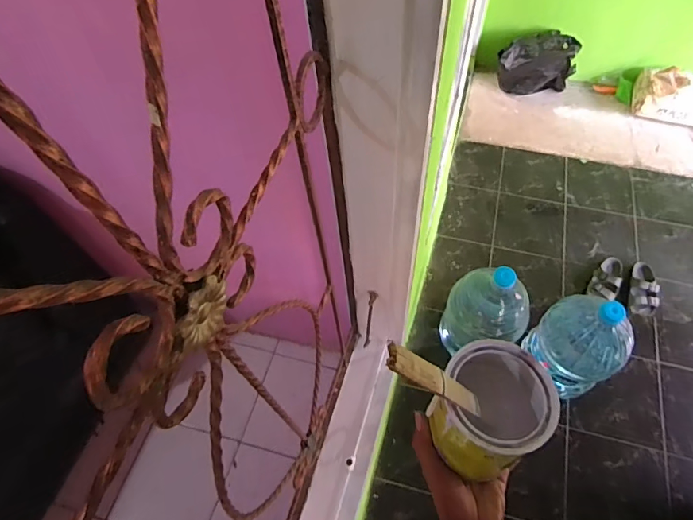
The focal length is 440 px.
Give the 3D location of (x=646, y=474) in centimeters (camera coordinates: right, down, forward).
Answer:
(94.2, 67.1, 135.4)

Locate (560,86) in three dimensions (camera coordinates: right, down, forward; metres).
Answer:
(1.132, -0.918, 2.270)

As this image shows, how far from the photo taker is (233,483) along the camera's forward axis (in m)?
1.45

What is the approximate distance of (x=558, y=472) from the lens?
4.485 feet

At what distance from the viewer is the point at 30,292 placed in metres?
0.20

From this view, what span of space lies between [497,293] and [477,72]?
5.358ft

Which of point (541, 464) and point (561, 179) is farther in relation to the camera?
point (561, 179)

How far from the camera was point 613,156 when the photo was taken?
2.08 m

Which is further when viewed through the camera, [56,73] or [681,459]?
[681,459]

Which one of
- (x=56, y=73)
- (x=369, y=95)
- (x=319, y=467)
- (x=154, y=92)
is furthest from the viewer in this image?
(x=319, y=467)

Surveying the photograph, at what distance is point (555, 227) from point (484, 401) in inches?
65.61

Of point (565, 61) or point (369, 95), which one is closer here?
point (369, 95)

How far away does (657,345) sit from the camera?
153.3 cm

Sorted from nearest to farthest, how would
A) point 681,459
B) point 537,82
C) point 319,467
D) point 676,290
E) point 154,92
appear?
point 154,92 < point 319,467 < point 681,459 < point 676,290 < point 537,82

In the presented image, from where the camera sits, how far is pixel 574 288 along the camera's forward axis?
179.4cm

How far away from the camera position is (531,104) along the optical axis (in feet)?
7.68

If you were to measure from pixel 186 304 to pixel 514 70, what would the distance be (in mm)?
2345

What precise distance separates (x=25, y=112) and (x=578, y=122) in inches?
101.87

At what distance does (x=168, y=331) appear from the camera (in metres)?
0.31

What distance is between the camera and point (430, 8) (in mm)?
398

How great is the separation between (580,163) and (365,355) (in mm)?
1593

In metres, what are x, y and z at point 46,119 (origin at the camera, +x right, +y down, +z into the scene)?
(-0.498, -0.234, 0.762)

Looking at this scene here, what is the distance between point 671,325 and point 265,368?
146.7 cm
